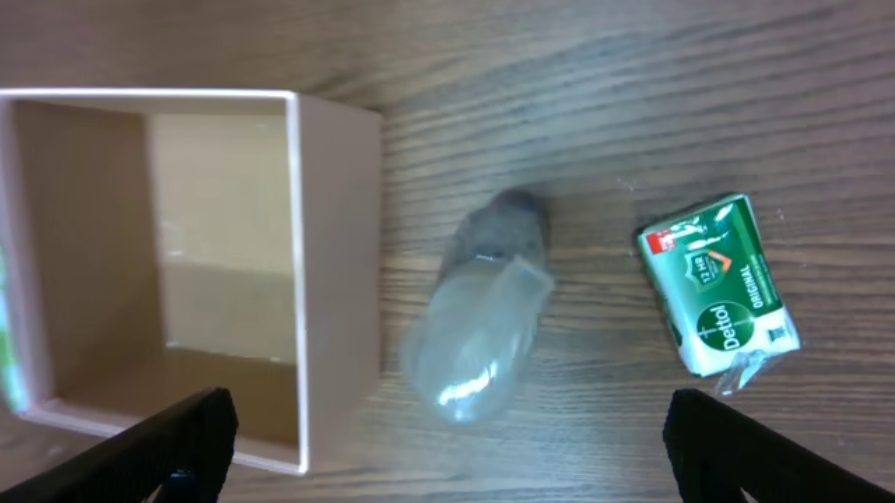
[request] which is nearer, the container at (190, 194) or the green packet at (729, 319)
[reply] the green packet
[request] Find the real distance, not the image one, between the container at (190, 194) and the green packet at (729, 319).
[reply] 36.0 cm
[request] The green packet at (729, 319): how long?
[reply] 8.5 cm
